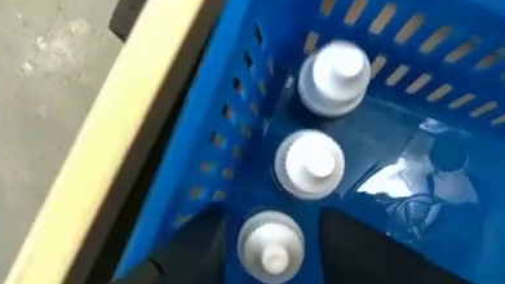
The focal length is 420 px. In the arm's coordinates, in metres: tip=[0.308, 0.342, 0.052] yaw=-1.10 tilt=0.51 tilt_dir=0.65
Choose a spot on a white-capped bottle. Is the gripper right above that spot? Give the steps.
White-capped bottle: at (271, 244)
Where the gripper would land: (273, 221)
Error right in the image: about 0.000 m
Error up in the image: about -0.005 m
Image right, in the arm's axes = (cos(yaw), sin(yaw)) = (cos(-1.10), sin(-1.10)) = (0.454, -0.891)
Image up, in the arm's axes = (-sin(yaw), cos(yaw)) = (0.891, 0.454)
Move = error right * image right + error up * image up = 0.000 * (0.454, -0.891) + (-0.005) * (0.891, 0.454) = (-0.004, -0.002) m
Goal = tip + move = (0.308, 0.342) + (-0.004, -0.002) = (0.304, 0.340) m
Length of the move = sqrt((-0.004)^2 + (-0.002)^2) = 0.004 m
Lined up (within 0.02 m)? 0.004 < 0.02, so yes
